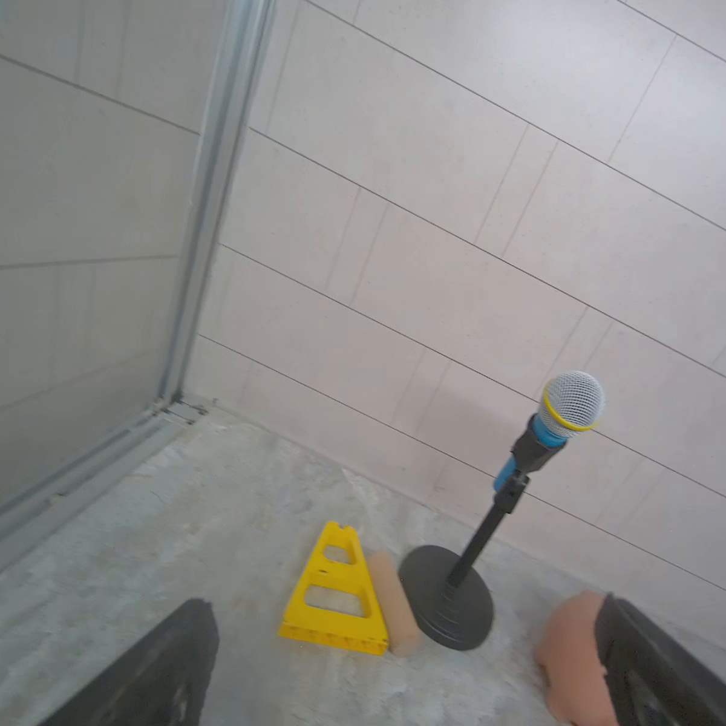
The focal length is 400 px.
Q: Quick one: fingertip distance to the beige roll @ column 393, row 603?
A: The beige roll @ column 393, row 603 is 31.8 centimetres away.
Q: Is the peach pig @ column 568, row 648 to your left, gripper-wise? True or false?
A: false
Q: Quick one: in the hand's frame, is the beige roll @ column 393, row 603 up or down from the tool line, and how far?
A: For the arm to point straight at the beige roll @ column 393, row 603, its up/down shift in the end effector's frame is 25.6 centimetres down.
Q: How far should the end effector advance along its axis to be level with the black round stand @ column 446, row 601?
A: 21.2 centimetres along the approach axis.
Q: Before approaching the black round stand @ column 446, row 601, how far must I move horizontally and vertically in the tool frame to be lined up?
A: The gripper should go 4.0 centimetres to the right and 28.6 centimetres down.
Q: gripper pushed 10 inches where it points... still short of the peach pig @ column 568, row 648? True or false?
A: false
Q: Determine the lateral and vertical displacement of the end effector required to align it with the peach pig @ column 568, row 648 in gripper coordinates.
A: The sideways and vertical offset from the gripper's axis to the peach pig @ column 568, row 648 is 14.8 centimetres to the right and 28.4 centimetres down.
